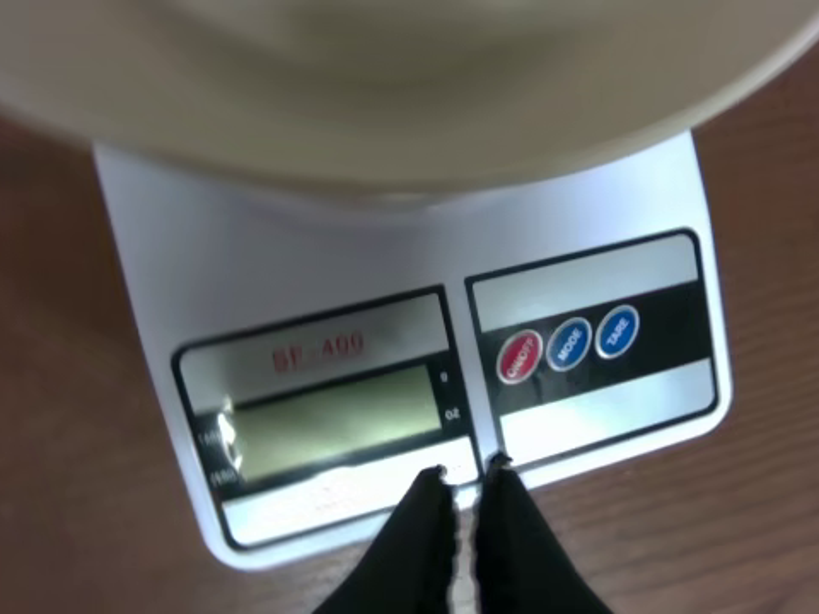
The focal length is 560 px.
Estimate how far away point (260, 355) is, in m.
0.134
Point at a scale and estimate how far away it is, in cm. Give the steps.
Pixel: (384, 343)
Edges: (148, 365), (710, 225)
Span in the image = √((710 − 148)² + (365 − 225)²) = 579 px
True span ≈ 14.9 cm
Depth = focal length × true span / span in the image = 560 × 14.9 / 579 = 14.4 cm
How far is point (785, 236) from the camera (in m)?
0.184
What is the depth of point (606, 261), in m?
0.149
